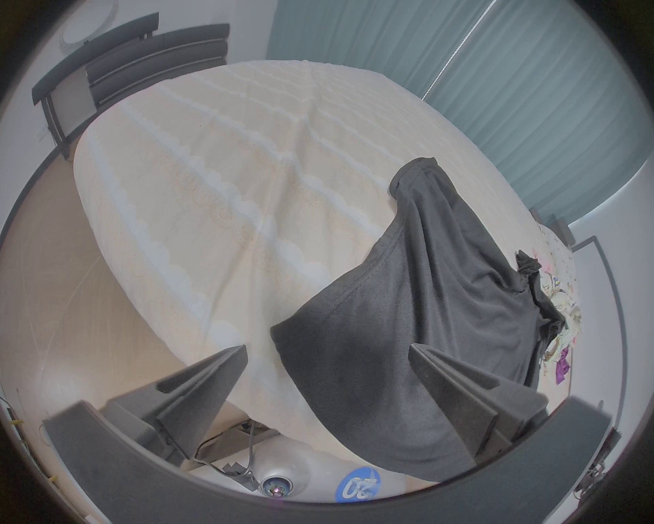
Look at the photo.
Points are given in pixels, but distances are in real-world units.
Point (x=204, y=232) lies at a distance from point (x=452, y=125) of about 127.7 centimeters.
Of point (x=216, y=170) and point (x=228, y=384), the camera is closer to point (x=228, y=384).
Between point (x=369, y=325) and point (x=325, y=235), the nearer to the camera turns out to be point (x=369, y=325).
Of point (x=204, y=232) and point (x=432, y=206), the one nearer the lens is point (x=204, y=232).
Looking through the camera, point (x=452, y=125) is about 72.4 centimeters away.
